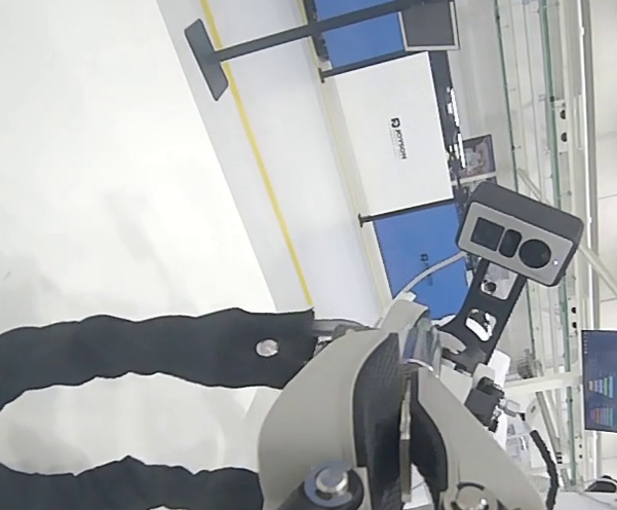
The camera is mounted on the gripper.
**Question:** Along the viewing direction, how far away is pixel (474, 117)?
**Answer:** Roughly 547.3cm.

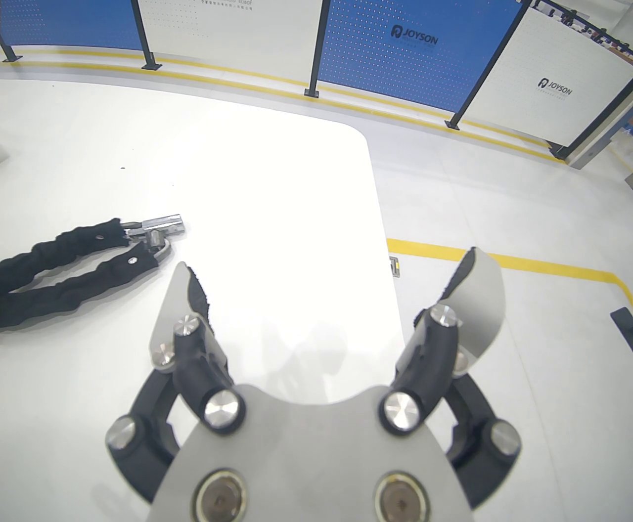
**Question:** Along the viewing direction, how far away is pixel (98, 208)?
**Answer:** Roughly 24.6cm.

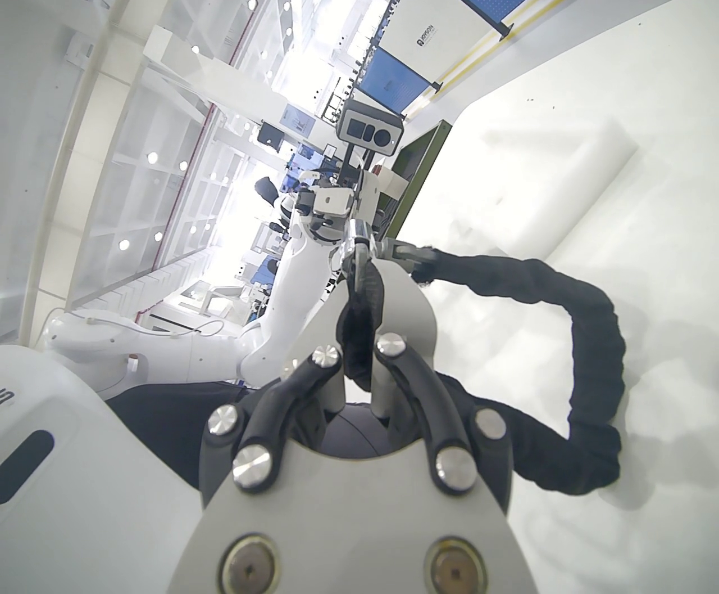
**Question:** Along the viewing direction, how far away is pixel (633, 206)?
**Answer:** Roughly 23.4cm.

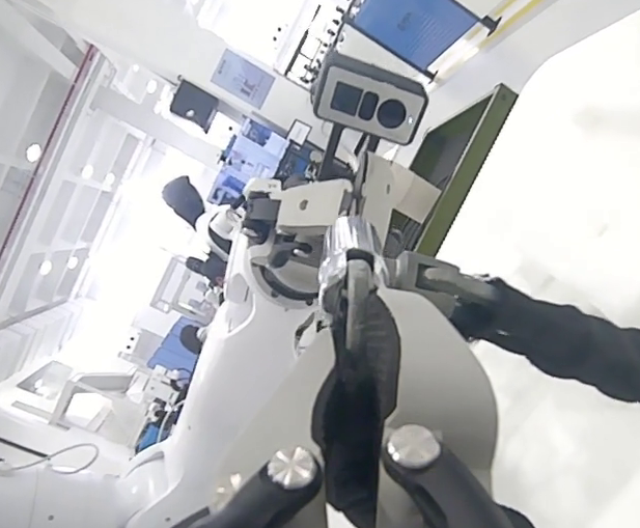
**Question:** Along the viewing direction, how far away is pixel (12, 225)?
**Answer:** Roughly 628.0cm.

